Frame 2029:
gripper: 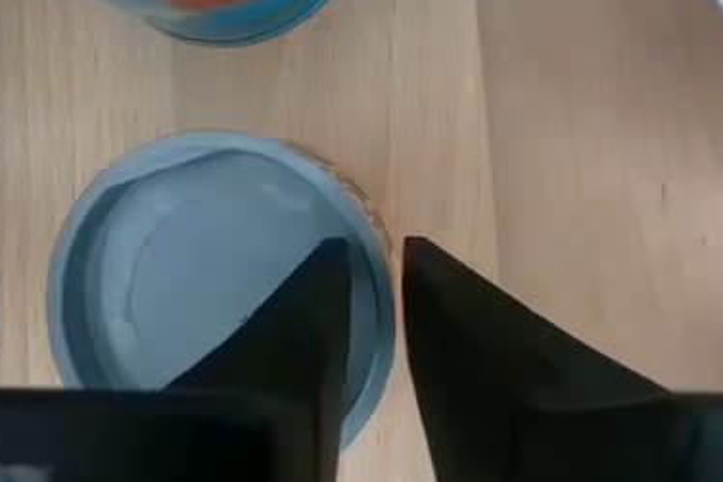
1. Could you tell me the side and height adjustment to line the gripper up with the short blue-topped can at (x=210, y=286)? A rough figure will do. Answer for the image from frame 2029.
Left by 31 millimeters; down by 14 millimeters.
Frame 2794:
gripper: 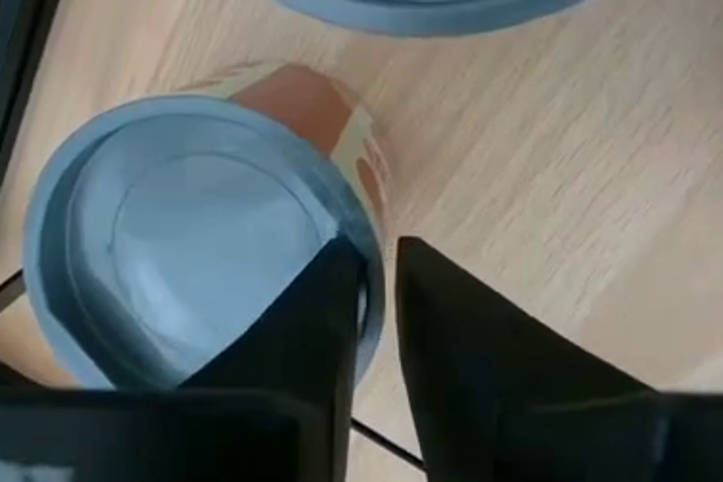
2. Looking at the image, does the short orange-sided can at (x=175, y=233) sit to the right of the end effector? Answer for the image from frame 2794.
No.
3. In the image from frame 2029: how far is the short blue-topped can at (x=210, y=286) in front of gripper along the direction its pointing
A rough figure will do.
Approximately 13 millimeters.
